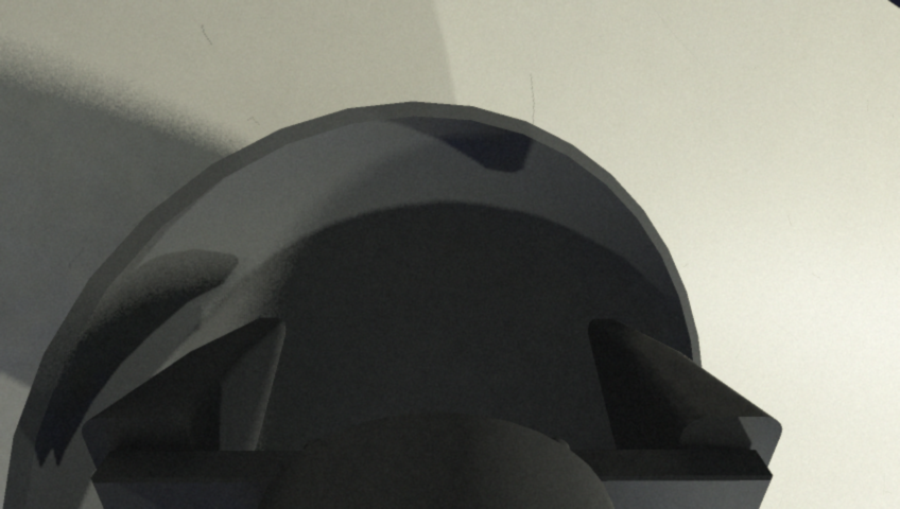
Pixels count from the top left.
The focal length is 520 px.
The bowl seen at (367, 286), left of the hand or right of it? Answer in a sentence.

Measured against the claw, the bowl seen at (367, 286) lies left.

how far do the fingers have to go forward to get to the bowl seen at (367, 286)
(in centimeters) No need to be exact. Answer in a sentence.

Depth-wise, along the approach, the bowl seen at (367, 286) lies in front of the fingers by 3 cm.

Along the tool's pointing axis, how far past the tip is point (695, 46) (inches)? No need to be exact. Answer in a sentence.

Only counting the approach direction, point (695, 46) is forward of the fingertip plane by 5 in.

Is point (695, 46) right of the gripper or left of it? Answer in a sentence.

For alignment with point (695, 46), the direction of travel is right.

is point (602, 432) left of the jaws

No.

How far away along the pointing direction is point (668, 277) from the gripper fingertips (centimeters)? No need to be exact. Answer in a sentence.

In the pointing direction, the distance still to close between the jaws and point (668, 277) is 1 cm.

